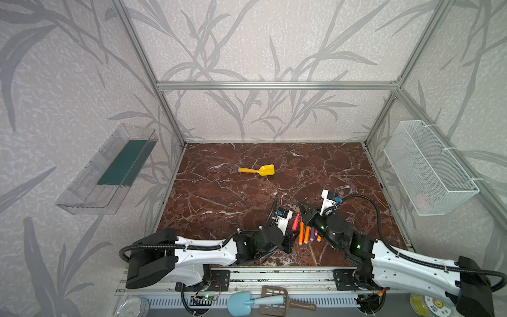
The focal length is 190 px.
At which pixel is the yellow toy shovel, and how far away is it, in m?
(266, 169), 1.099 m
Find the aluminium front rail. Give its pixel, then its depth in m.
(348, 280), 0.746 m
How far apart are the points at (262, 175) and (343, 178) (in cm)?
44.6
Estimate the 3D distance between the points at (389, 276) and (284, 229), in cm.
34.7
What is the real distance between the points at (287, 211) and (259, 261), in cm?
28.3
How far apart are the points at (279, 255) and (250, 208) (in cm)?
24.9
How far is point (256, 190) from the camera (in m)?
1.018
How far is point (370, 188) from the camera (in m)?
1.027
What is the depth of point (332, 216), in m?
0.583
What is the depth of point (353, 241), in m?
0.598
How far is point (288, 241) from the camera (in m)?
0.654
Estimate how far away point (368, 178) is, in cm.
106.8
